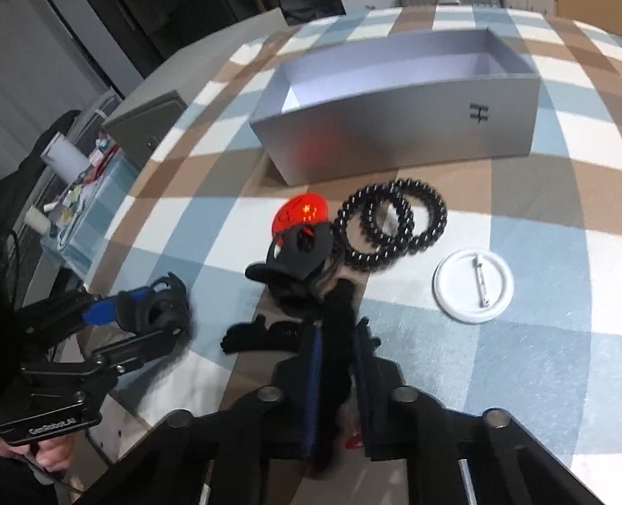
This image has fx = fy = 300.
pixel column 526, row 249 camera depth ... 13.3 cm
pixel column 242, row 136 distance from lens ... 30.3 cm
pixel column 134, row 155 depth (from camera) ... 68.3 cm
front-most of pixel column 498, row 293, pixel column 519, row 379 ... Pixel column 519, row 379
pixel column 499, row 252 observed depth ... 14.0 cm
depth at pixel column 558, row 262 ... 12.2 cm
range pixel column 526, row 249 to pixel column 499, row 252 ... 1.7 cm
